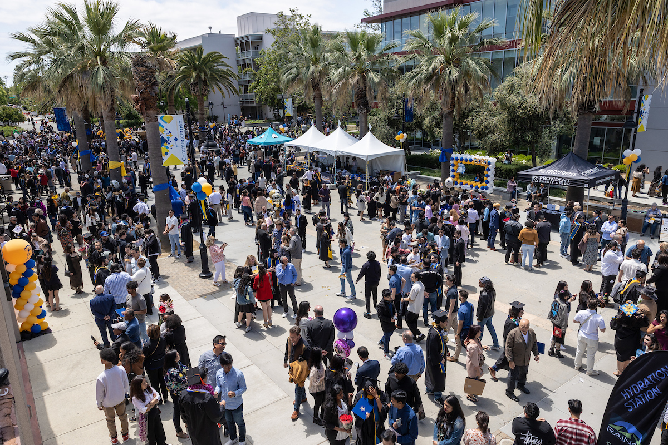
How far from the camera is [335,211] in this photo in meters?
19.9

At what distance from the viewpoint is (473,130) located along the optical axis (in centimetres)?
2597

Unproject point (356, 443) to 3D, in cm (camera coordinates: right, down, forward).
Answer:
(29, 281, 553)

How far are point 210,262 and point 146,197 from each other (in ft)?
26.8

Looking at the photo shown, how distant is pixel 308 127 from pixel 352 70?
22626 mm

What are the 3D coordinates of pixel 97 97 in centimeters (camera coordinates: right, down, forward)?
(-995, -528, 1833)

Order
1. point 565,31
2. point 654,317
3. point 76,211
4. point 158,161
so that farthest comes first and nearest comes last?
point 76,211 → point 158,161 → point 654,317 → point 565,31

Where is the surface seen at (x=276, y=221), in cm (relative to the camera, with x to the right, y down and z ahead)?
(-159, -4, 1214)

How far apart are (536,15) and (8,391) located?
5339 mm

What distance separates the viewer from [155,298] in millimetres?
11406

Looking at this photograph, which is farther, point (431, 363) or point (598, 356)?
point (598, 356)

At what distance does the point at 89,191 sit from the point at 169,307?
14404 millimetres

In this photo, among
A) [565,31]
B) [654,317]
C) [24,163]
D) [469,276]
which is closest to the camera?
[565,31]

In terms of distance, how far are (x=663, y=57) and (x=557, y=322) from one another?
18.8 feet

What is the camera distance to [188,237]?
1367cm

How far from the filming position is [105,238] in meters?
11.6

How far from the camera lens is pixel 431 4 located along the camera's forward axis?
3475cm

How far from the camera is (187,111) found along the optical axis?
12.9 meters

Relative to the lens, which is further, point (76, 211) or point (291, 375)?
point (76, 211)

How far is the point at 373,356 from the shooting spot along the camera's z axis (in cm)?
844

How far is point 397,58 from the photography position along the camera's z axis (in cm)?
2603

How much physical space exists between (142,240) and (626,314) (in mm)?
11860

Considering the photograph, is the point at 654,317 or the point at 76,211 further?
the point at 76,211
